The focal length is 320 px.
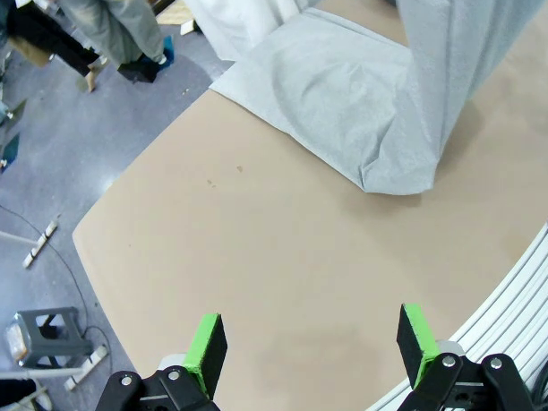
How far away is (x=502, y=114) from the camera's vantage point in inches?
16.38

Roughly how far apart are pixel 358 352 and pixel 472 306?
169 mm

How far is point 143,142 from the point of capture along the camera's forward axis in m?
1.768

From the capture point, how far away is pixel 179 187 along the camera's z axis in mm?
546

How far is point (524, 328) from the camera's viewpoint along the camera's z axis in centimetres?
42.7

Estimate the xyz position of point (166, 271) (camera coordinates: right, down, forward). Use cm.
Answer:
(-17.8, 11.0, 51.2)

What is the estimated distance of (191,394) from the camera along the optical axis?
8.6cm

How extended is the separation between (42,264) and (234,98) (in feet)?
6.729

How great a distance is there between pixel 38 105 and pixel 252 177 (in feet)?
9.756

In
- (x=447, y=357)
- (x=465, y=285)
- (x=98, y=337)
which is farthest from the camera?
(x=98, y=337)

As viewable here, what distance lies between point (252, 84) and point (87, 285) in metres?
1.644

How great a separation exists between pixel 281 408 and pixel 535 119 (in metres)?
0.606

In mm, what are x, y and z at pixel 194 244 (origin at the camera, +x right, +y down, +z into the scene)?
(-128, 63, 509)

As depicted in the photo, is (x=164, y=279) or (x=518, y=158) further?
(x=164, y=279)

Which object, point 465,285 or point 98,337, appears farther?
point 98,337

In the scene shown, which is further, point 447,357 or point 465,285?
point 465,285

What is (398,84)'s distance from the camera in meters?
0.480

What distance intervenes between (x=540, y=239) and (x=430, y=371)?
1.868ft

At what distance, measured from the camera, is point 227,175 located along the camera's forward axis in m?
0.524

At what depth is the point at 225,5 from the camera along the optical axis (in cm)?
57.1

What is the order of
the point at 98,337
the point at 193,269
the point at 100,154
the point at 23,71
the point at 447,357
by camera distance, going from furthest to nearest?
the point at 23,71 → the point at 100,154 → the point at 98,337 → the point at 193,269 → the point at 447,357

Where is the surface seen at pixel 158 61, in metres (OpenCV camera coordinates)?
(-0.765, -0.961, 1.916)

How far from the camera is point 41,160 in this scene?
2.089 m
